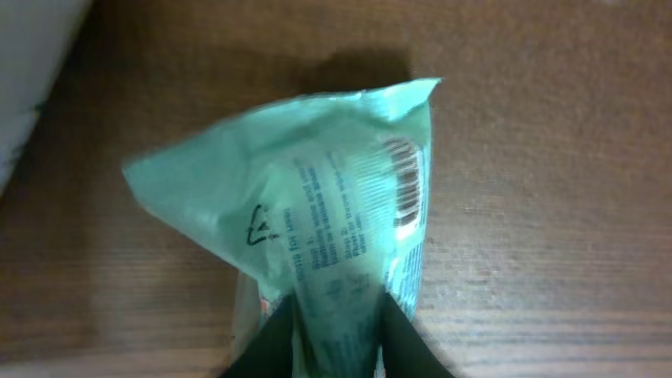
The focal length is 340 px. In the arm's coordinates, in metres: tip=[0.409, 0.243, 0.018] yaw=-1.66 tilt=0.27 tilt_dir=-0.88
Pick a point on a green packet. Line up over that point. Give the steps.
Green packet: at (292, 189)
Going straight down, the gripper lands at: (332, 313)
Gap right in the picture: about -0.010 m
Gap up in the picture: about 0.037 m
Picture right, in the arm's axes = (cos(yaw), sin(yaw)) = (cos(-1.66), sin(-1.66)) = (-0.089, -0.996)
Picture up, in the arm's axes = (-sin(yaw), cos(yaw)) = (0.996, -0.089)
Move = gap right * picture right + gap up * picture up = -0.010 * (-0.089, -0.996) + 0.037 * (0.996, -0.089) = (0.038, 0.007) m
New position = tip + move = (0.409, 0.243) + (0.038, 0.007) = (0.447, 0.250) m
Distance to move = sqrt(0.038^2 + 0.007^2) = 0.039 m
Lined up before moving (within 0.02 m)? 0.039 >= 0.02, so no
